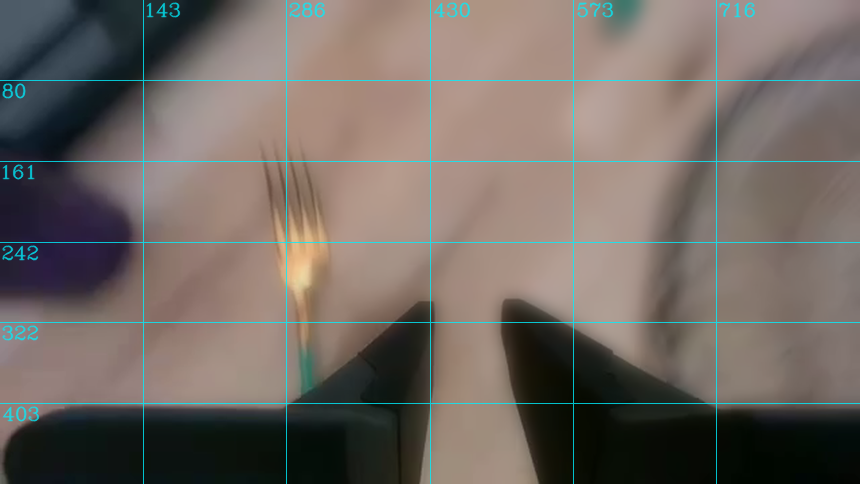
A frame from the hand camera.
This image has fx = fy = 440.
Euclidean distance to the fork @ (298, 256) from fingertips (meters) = 0.14
